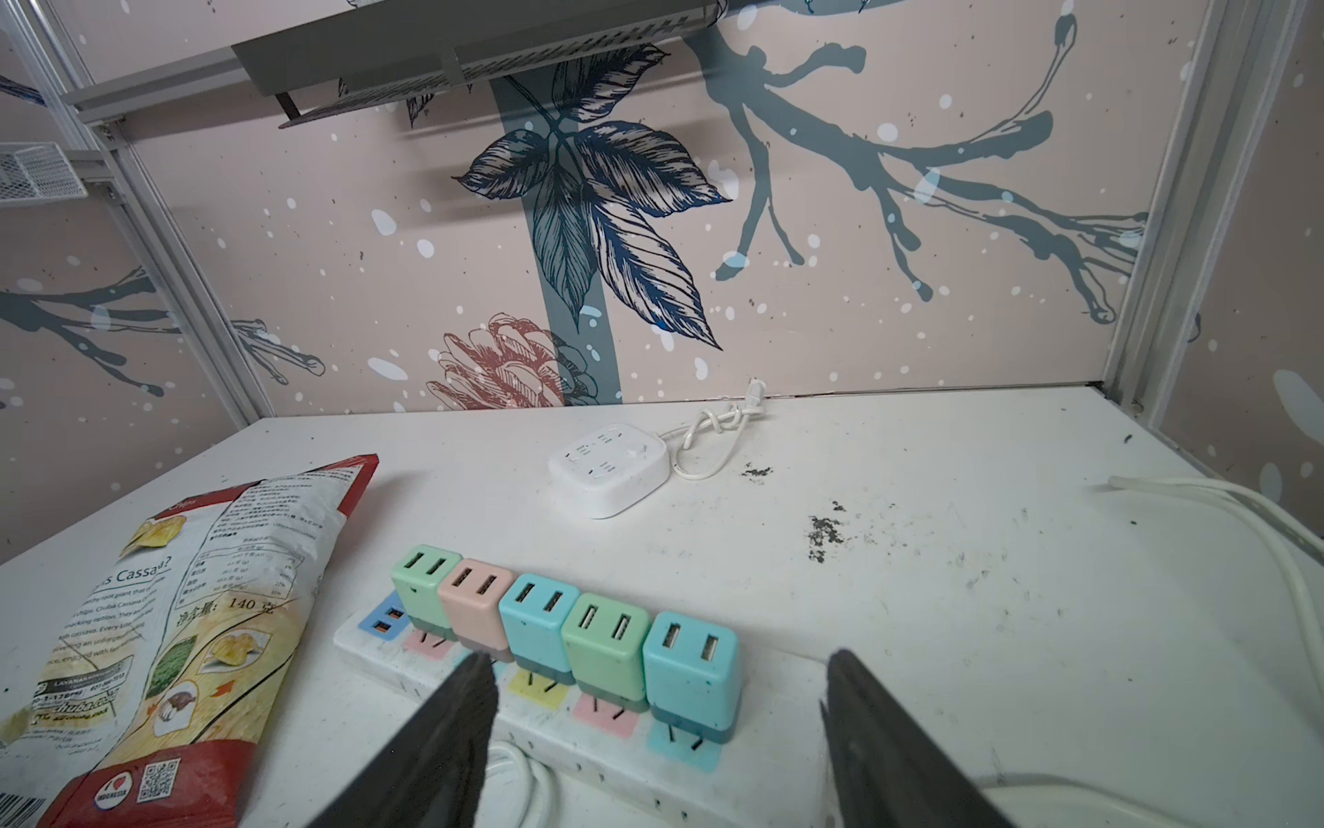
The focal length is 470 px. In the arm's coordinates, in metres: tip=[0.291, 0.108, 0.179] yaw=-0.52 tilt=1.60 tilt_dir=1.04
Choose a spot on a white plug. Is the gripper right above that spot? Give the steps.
White plug: at (614, 464)
Where the gripper would land: below the image
Error right in the image ~ -0.055 m
Error up in the image ~ 0.299 m
Image right, in the arm's axes = (cos(yaw), sin(yaw)) = (cos(-0.52), sin(-0.52)) = (0.868, -0.497)
Image up, in the arm's axes = (-sin(yaw), cos(yaw)) = (0.497, 0.868)
Move = error right * image right + error up * image up = -0.055 * (0.868, -0.497) + 0.299 * (0.497, 0.868) = (0.101, 0.287) m
Goal = tip + move = (0.291, 0.108) + (0.101, 0.287) = (0.392, 0.395) m
Distance to move = sqrt(0.101**2 + 0.287**2) = 0.304 m
Lined up (within 0.02 m)? 0.304 >= 0.02, so no
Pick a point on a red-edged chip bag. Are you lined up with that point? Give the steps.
Red-edged chip bag: at (131, 746)
Where the gripper would land: below the image
Error right in the image ~ -0.311 m
Error up in the image ~ 0.098 m
Image right, in the arm's axes = (cos(yaw), sin(yaw)) = (cos(-0.52), sin(-0.52)) = (0.868, -0.497)
Image up, in the arm's axes = (-sin(yaw), cos(yaw)) = (0.497, 0.868)
Move = error right * image right + error up * image up = -0.311 * (0.868, -0.497) + 0.098 * (0.497, 0.868) = (-0.221, 0.240) m
Goal = tip + move = (0.291, 0.108) + (-0.221, 0.240) = (0.070, 0.348) m
Distance to move = sqrt((-0.221)**2 + 0.240**2) = 0.326 m
Lined up (within 0.02 m)? 0.326 >= 0.02, so no
